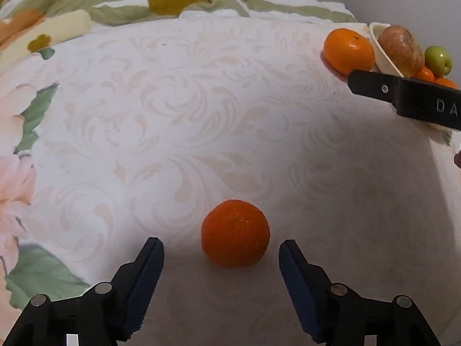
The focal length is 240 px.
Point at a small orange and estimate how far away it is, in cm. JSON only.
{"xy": [234, 234], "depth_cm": 11.0}
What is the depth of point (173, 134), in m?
0.16
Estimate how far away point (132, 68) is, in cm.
17.4
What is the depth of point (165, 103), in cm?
16.5
